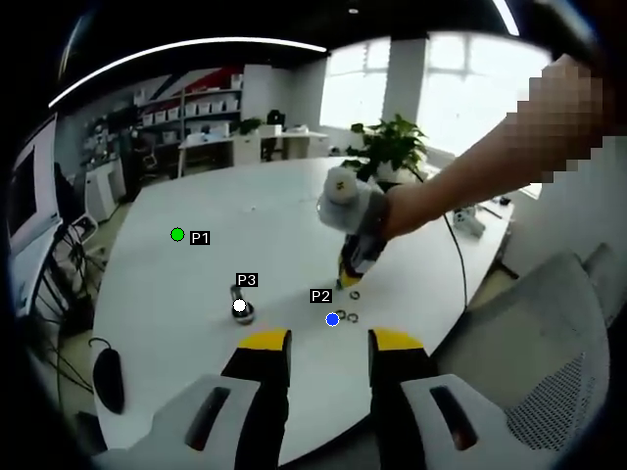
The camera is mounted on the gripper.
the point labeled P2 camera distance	307 mm
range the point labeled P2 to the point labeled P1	449 mm
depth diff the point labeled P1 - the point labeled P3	183 mm
